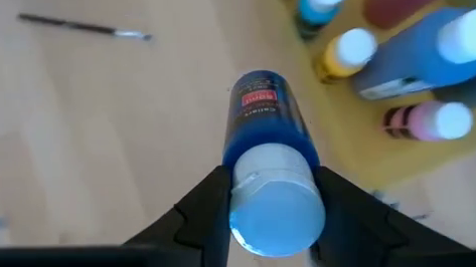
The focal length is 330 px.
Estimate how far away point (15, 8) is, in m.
0.34
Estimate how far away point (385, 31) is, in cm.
34.3
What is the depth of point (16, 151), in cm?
34.0
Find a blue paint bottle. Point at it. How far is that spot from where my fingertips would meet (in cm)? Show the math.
Where the fingertips would meet: at (275, 180), depth: about 10.9 cm
Blue paint bottle: at (434, 56), depth: about 20.2 cm
Forward = object depth - fingertip depth = 20.2 - 10.9 = 9.3 cm
Right of the fingertips: about 10.8 cm
Down from the fingertips: about -6.1 cm
Straight-line distance = sqrt(forward^2 + right^2 + down^2) = sqrt(9.3^2 + 10.8^2 + (-6.1)^2) = 15.5 cm
